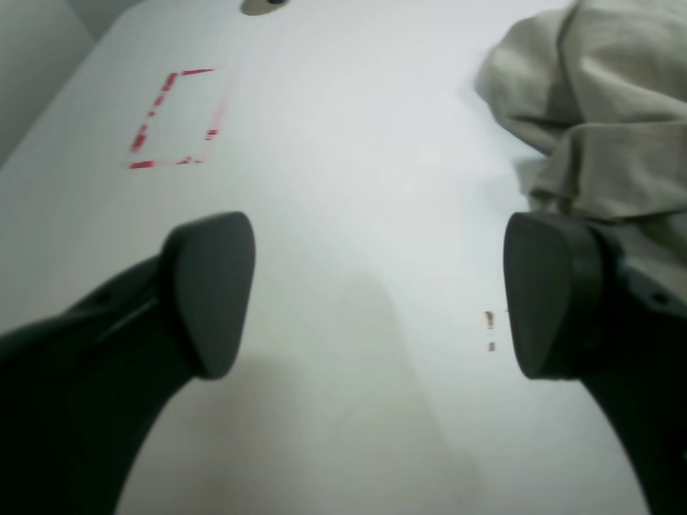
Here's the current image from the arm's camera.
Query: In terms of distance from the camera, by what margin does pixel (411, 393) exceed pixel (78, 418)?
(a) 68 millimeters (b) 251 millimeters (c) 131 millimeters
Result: (c)
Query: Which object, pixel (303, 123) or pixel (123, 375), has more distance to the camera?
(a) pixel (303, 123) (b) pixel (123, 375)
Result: (a)
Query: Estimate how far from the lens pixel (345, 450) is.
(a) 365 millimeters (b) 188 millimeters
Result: (b)
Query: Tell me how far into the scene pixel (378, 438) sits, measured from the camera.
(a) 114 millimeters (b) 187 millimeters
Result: (b)
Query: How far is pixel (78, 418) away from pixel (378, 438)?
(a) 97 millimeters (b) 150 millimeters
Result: (b)
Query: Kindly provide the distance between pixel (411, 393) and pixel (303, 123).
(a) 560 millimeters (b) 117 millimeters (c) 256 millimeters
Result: (c)
